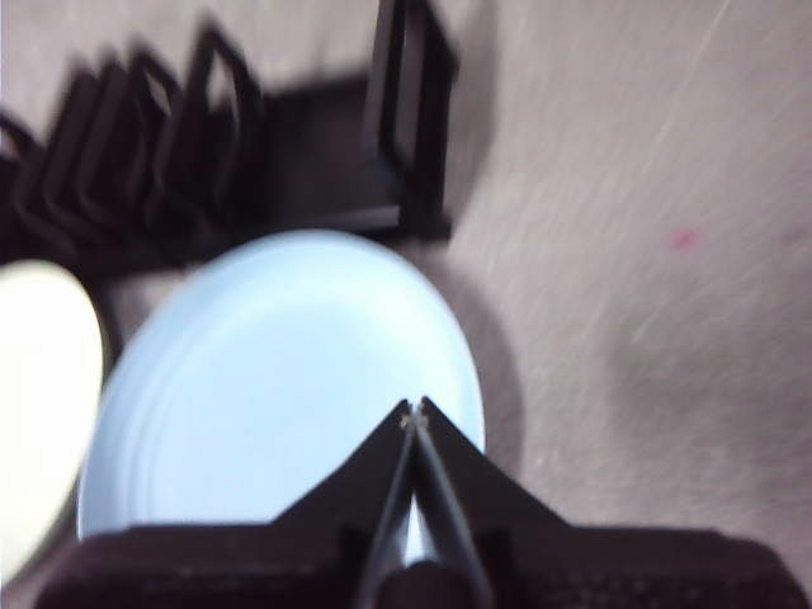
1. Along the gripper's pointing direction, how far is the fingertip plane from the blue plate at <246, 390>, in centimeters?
14.5 cm
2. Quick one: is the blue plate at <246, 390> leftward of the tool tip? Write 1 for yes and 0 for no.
1
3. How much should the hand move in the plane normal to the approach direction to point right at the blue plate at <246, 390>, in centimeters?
left by 8.7 cm; down by 7.7 cm
